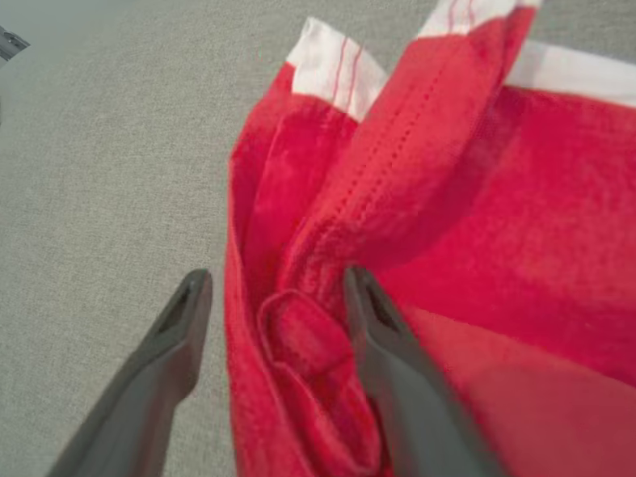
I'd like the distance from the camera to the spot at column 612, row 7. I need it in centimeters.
16.7
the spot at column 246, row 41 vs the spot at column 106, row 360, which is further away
spot at column 246, row 41
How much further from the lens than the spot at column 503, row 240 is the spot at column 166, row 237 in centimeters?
7.2
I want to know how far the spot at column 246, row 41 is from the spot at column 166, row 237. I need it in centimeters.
13.3
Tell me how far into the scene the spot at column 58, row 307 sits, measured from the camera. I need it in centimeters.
23.3
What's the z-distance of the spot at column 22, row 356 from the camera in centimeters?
23.8
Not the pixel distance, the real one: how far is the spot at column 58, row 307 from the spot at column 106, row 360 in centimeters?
6.2
